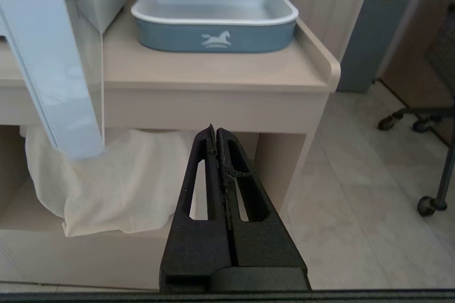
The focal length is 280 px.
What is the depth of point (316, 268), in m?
1.12
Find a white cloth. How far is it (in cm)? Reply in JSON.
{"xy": [112, 192], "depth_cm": 74.6}
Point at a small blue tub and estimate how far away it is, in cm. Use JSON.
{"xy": [183, 25], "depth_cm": 50.5}
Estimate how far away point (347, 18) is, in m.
0.99
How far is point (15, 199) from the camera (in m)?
0.87
